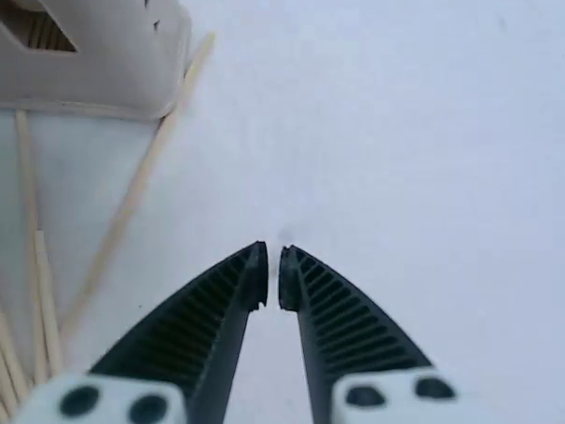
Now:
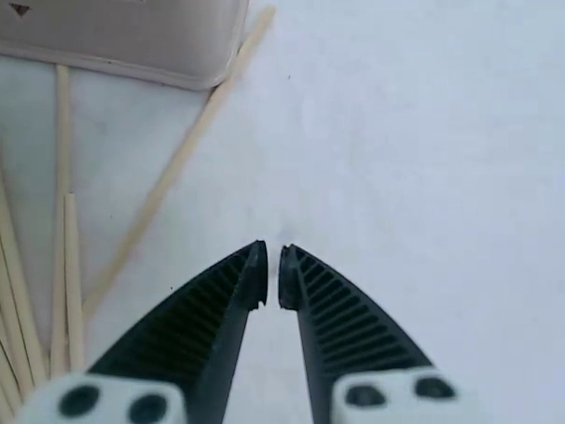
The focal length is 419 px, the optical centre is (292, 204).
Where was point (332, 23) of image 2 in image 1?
[270, 44]
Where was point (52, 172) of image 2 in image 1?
[20, 211]
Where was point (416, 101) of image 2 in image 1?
[354, 110]
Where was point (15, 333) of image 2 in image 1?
[1, 363]
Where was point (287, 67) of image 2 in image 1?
[231, 90]
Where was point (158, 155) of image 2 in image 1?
[117, 185]
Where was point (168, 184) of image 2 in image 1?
[128, 211]
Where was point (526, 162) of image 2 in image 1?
[460, 156]
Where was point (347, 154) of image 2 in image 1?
[294, 166]
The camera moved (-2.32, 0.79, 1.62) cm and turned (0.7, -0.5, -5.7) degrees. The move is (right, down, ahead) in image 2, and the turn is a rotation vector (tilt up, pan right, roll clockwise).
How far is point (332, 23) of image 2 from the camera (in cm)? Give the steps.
In image 1: (270, 44)
Lens distortion: small
Corrected for the turn = (270, 44) rotated by (-0.7, 0.5, 5.7) degrees = (289, 49)
Disparity in x = 289 − 332 = -43 px
Pixels from centre = 289 − 292 = -3 px
Depth = (focal length × move right − pixels from centre × move ahead) / disparity = (419 × (-2.32) − (-3) × 1.62) / (-43) = (-972.08 − (-4.86)) / (-43) = -967.22 / (-43) = 22.5 cm
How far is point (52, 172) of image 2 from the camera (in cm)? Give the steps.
In image 1: (20, 211)
Lens distortion: small
Corrected for the turn = (20, 211) rotated by (-0.7, 0.5, 5.7) degrees = (26, 189)
Disparity in x = 26 − 52 = -26 px
Pixels from centre = 26 − 292 = -266 px
Depth = (focal length × move right − pixels from centre × move ahead) / disparity = (419 × (-2.32) − (-266) × 1.62) / (-26) = (-972.08 − (-430.92)) / (-26) = -541.16 / (-26) = 20.8 cm
